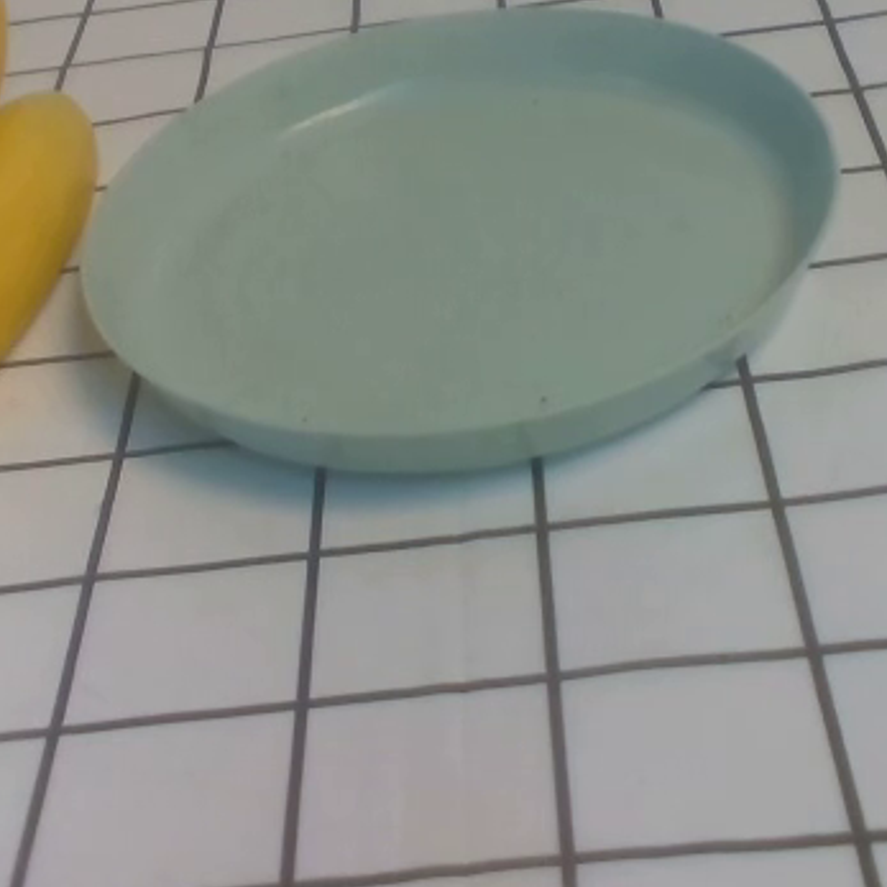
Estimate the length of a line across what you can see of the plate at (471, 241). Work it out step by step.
Physical span: about 18.4 cm
Opposite edges: (89, 304), (833, 180)
Span in the image = sqrt((833 - 89)^2 + (304 - 180)^2) = 754 px
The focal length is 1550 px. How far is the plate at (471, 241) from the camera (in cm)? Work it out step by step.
Distance = focal length * physical span / span in the image = 1550 * 18.4 / 754 = 37.8 cm
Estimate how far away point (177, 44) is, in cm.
51.7
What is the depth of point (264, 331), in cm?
38.2
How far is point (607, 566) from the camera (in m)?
0.311
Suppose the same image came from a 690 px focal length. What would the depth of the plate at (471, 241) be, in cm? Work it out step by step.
Distance = focal length * physical span / span in the image = 690 * 18.4 / 754 = 16.8 cm
